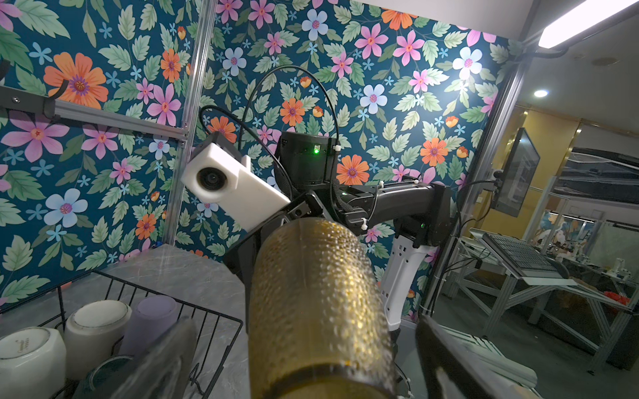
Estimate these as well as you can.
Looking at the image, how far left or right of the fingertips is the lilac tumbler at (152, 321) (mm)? left: 244
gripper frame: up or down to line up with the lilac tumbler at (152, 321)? down
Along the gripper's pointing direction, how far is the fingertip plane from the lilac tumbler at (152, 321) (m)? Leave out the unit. 0.169
